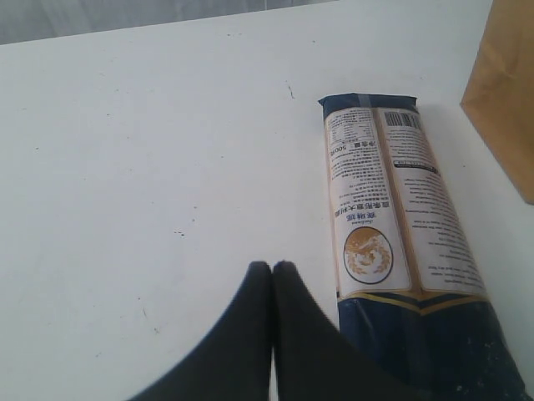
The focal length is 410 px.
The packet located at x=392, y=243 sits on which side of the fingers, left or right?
Right.
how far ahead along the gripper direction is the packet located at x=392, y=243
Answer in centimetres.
12.4 cm.
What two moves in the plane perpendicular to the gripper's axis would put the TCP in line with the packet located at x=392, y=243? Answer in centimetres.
Right 7.7 cm and down 5.3 cm.
